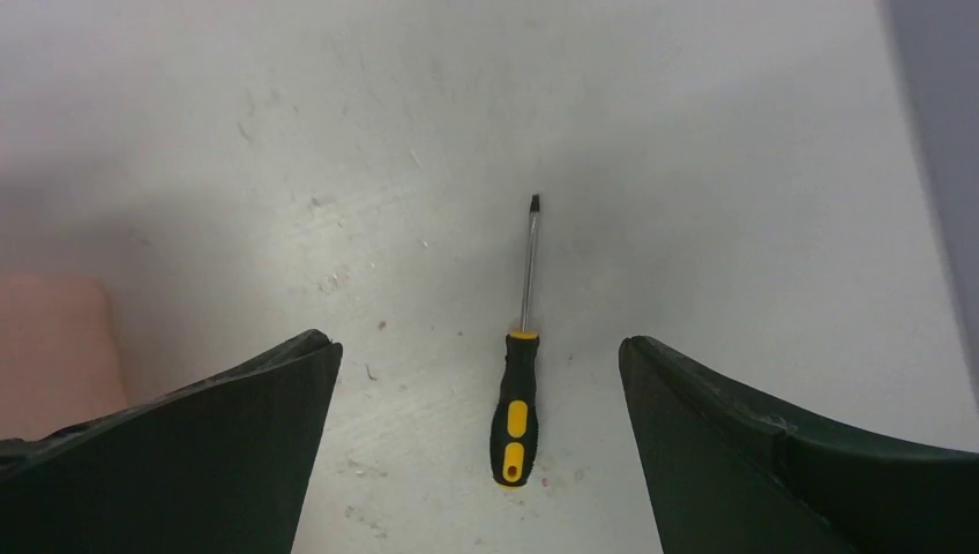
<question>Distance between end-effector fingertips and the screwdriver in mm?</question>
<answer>129</answer>
